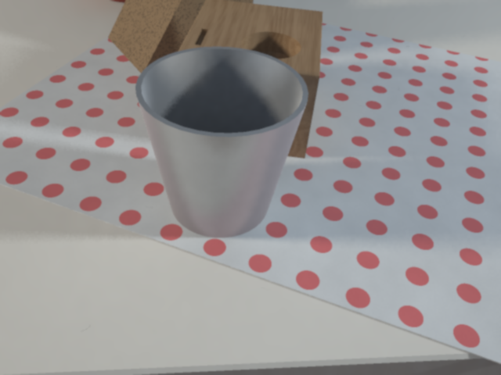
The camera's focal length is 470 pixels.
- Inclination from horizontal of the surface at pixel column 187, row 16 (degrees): 90
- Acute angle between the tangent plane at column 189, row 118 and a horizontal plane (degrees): 81
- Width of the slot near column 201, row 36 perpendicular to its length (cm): 0.5
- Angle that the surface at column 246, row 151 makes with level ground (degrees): 81
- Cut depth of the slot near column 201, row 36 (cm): 0.5
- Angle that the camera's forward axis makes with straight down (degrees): 48
